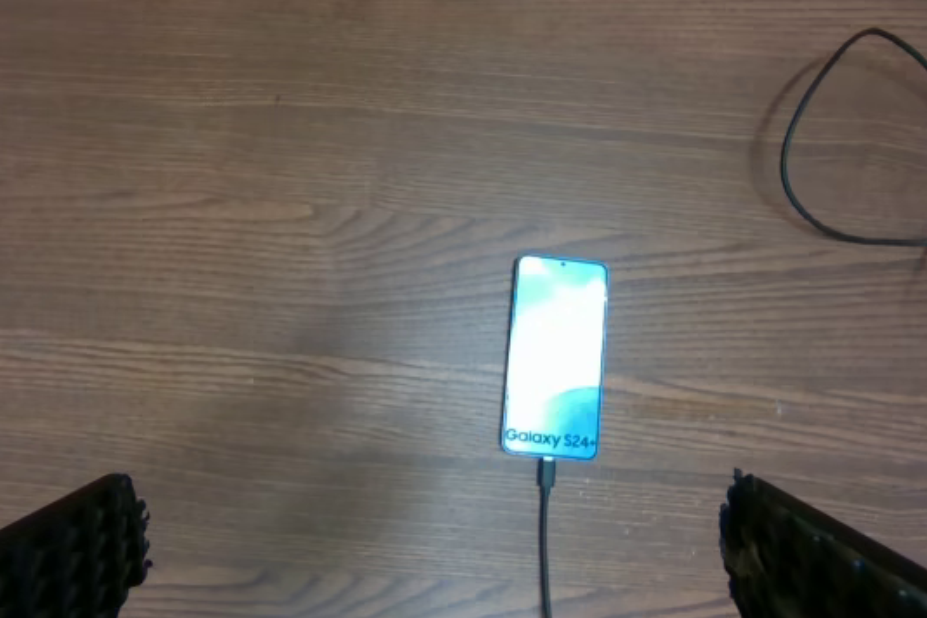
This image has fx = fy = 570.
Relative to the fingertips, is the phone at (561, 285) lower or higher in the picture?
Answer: higher
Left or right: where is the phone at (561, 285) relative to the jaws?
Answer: right
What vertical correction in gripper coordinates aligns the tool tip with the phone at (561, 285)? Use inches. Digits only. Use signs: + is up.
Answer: -4.3
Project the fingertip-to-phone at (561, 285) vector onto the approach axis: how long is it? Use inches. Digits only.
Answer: 13.6
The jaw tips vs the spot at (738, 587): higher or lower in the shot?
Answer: higher
